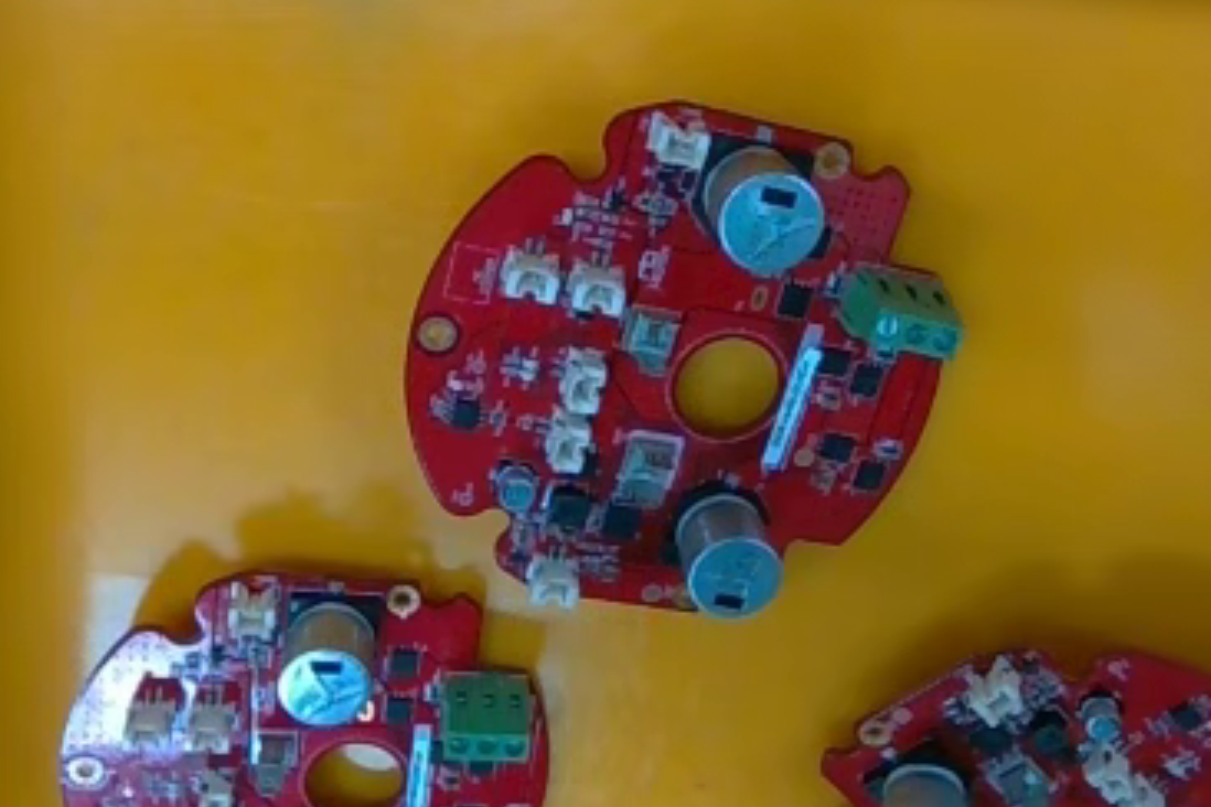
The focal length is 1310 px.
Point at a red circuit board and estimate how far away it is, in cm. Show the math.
Location: (157, 752)
Edge pixels: (69, 714), (544, 782)
Size in pixels = √((544 - 69)² + (782 - 714)²) = 480 px
Real size ≈ 9.1 cm
Depth = focal length · real size / size in pixels = 1310 · 9.1 / 480 = 24.8 cm
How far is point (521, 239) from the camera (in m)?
0.207
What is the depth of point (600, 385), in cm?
21.5
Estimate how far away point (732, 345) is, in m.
0.223
